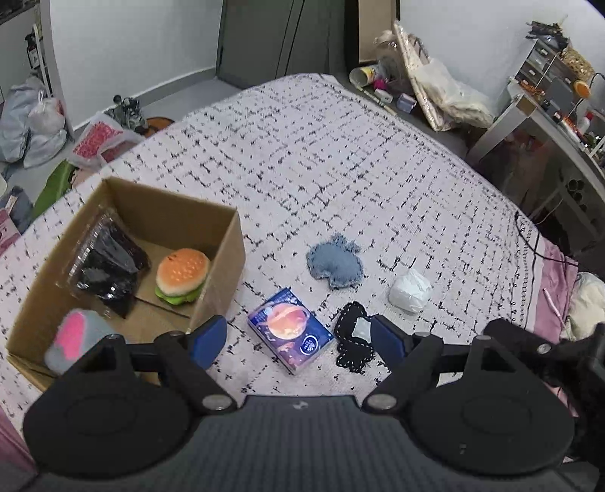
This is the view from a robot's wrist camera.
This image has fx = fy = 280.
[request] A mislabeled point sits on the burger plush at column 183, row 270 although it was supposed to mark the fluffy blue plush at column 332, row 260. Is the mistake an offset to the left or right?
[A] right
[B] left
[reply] [B] left
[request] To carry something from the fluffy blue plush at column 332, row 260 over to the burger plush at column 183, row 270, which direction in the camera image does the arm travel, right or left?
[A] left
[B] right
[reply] [A] left
